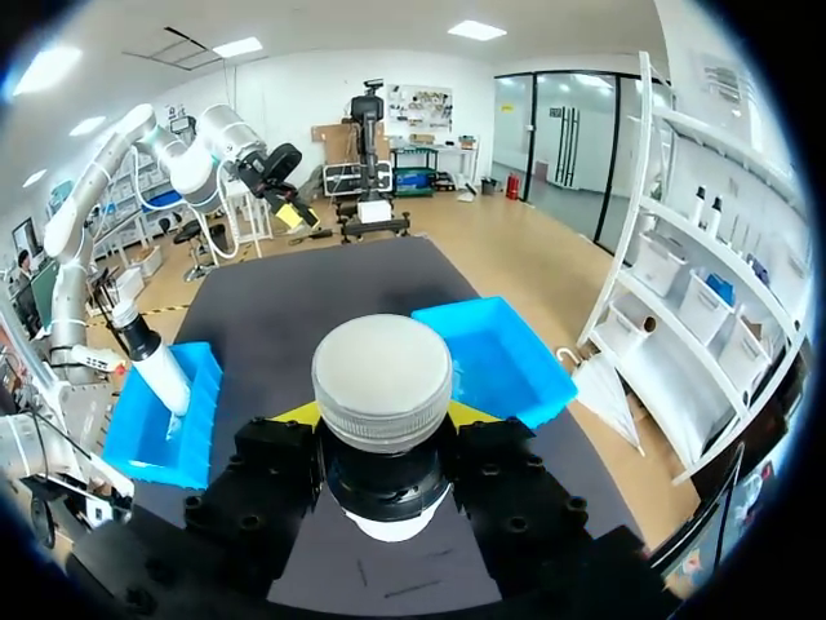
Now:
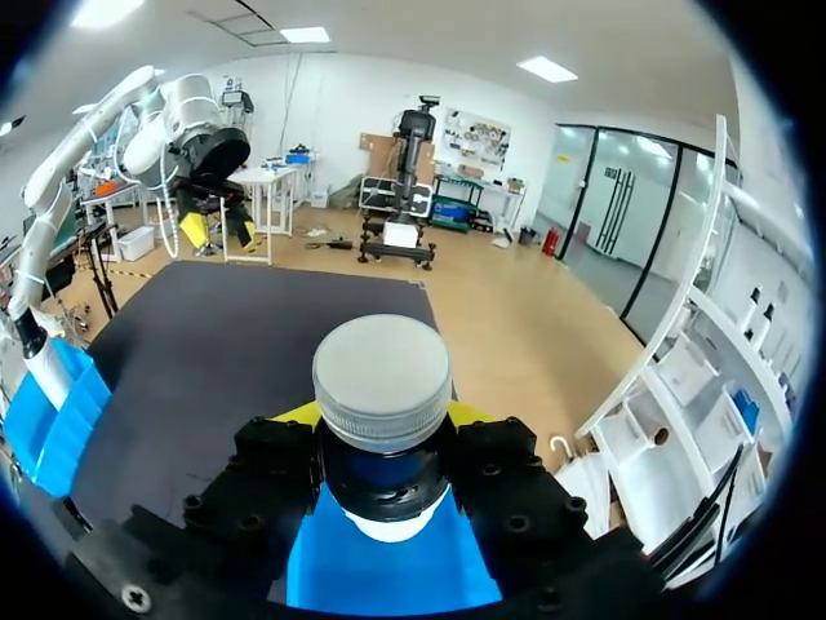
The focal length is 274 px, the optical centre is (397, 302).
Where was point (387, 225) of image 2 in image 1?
[360, 205]
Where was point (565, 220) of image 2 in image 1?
[522, 163]
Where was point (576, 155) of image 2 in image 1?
[519, 102]
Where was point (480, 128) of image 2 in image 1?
[422, 96]
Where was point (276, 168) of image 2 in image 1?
hidden
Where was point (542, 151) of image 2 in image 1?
[486, 105]
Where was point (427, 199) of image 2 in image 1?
[388, 174]
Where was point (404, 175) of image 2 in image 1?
[366, 156]
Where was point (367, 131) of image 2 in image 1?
[316, 124]
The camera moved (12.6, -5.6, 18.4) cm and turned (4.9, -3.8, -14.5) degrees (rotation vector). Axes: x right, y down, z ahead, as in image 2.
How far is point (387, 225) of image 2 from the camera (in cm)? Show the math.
In image 1: (360, 205)
Lens distortion: small
Corrected for the turn = (360, 205) rotated by (-4.9, 3.8, 14.5) degrees = (401, 227)
Disparity in x = 401 − 387 = 14 px
Pixels from centre = 401 − 397 = 4 px
Depth = (focal length × move right − pixels from centre × move ahead) / disparity = (274 × 12.6 − 4 × 18.4) / 14 = (3452.4 − 73.6) / 14 = 3378.8 / 14 = 241.3 cm
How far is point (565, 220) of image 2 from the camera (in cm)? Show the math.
In image 1: (522, 163)
Lens distortion: too large to triangulate
Depth by eye ≈ 359.4 cm
